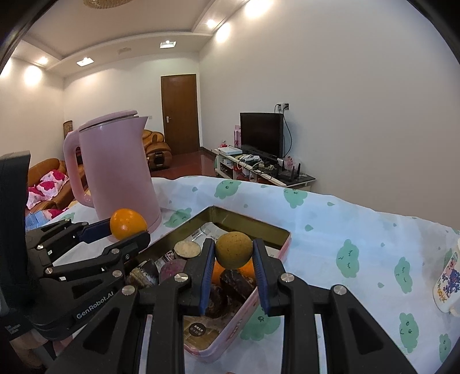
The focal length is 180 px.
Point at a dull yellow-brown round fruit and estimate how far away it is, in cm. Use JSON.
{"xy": [233, 247], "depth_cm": 11.0}
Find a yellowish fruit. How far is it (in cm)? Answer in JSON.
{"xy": [126, 222], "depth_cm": 14.9}
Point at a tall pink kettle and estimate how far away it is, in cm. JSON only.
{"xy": [109, 140], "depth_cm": 21.5}
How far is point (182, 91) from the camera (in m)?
3.619
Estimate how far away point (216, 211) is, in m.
0.310
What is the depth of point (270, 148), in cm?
174.3
